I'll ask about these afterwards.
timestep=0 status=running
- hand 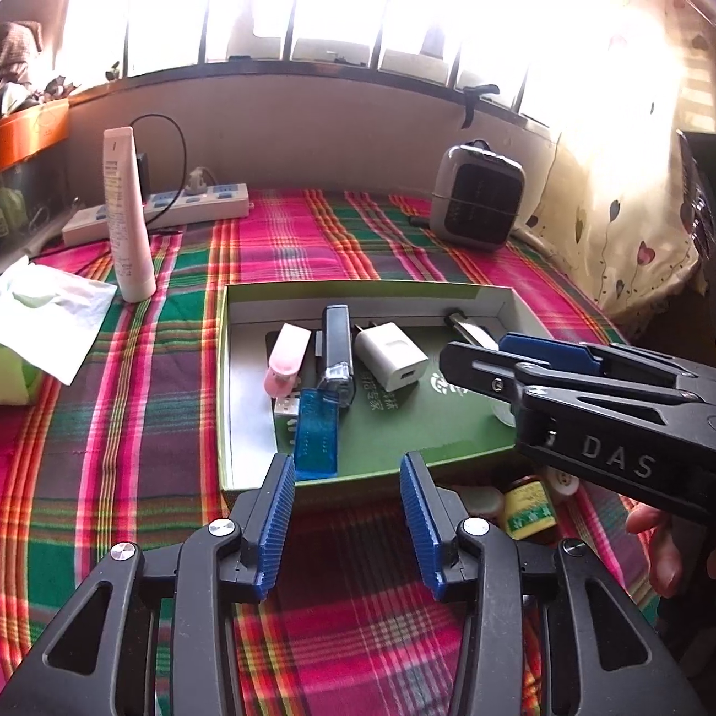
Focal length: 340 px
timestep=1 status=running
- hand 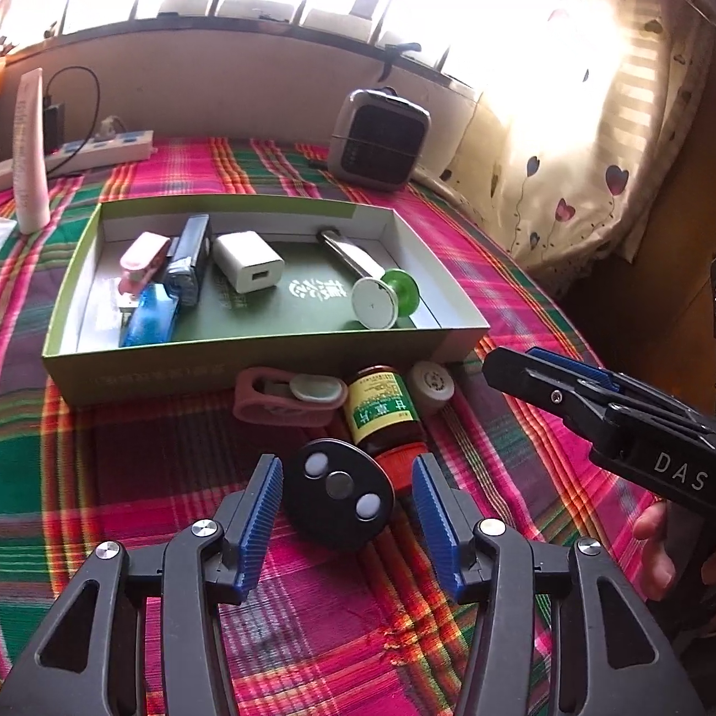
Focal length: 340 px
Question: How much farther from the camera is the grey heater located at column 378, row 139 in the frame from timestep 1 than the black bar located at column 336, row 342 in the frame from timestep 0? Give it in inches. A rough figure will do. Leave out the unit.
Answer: 6

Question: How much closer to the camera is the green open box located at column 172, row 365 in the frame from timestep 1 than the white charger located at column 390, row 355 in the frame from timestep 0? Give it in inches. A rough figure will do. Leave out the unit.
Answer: 3

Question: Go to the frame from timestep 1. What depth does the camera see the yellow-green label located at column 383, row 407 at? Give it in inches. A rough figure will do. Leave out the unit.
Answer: 6

